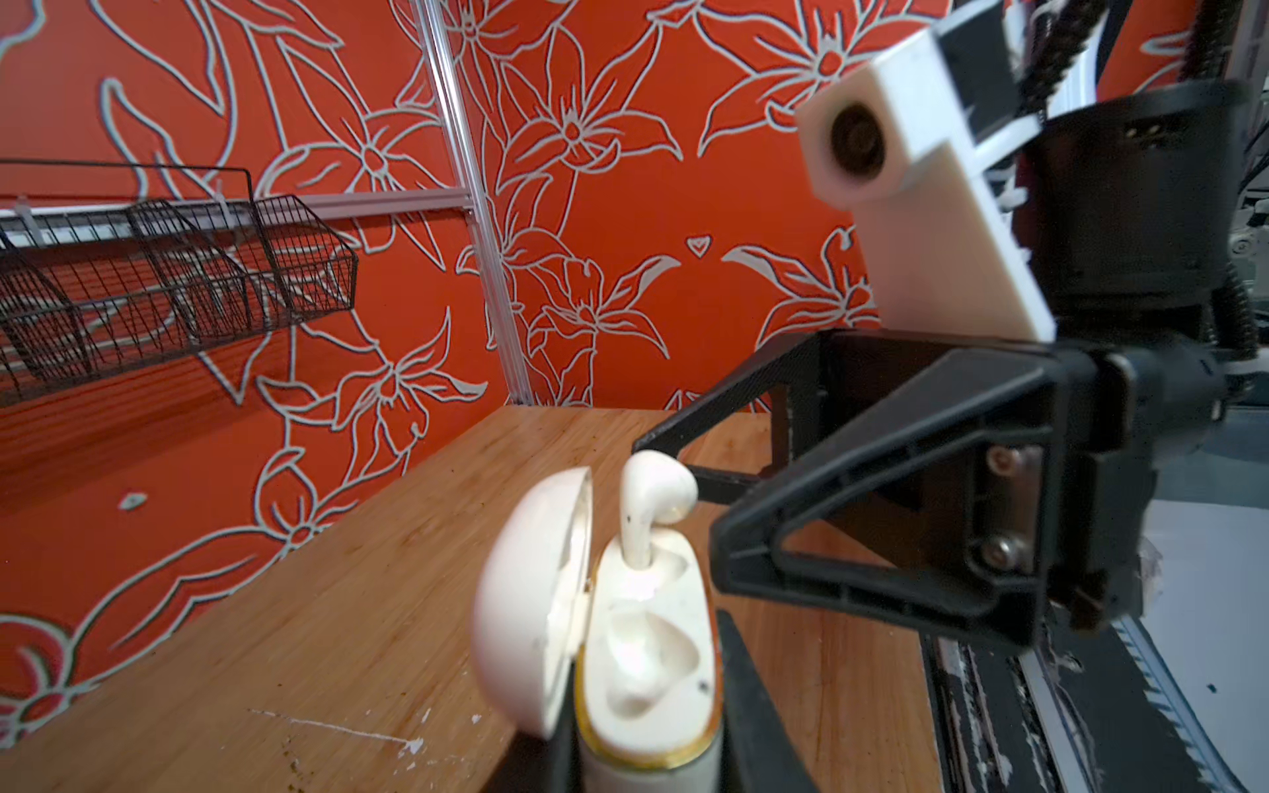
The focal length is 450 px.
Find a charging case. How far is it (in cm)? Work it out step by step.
Location: (636, 629)
Opposite edges: (472, 629), (716, 629)
Size in the image = 716 - 472 = 244 px
True size ~ 3.7 cm
Distance from the camera = focal length * true size / size in the image = 450 * 3.7 / 244 = 6.8 cm
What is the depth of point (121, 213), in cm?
42.9
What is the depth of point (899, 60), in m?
0.112
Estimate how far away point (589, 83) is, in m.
0.728
